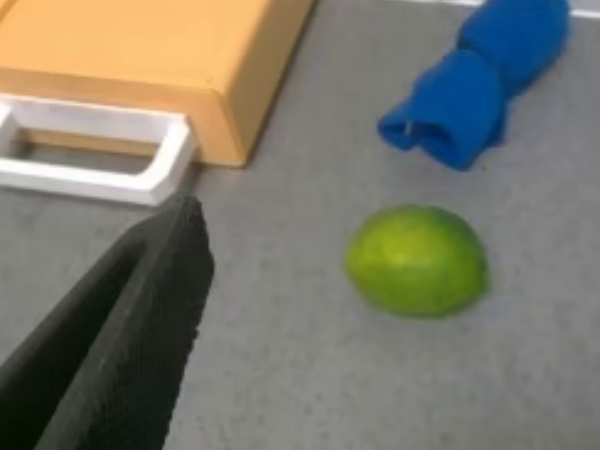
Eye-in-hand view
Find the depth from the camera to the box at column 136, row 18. 58.7cm
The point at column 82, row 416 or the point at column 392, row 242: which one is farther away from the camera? The point at column 392, row 242
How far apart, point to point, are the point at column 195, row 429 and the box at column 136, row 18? 29.0cm
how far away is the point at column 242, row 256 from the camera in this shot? 53.7cm
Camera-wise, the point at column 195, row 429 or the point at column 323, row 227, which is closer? The point at column 195, row 429
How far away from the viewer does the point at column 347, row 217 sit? 54.3cm
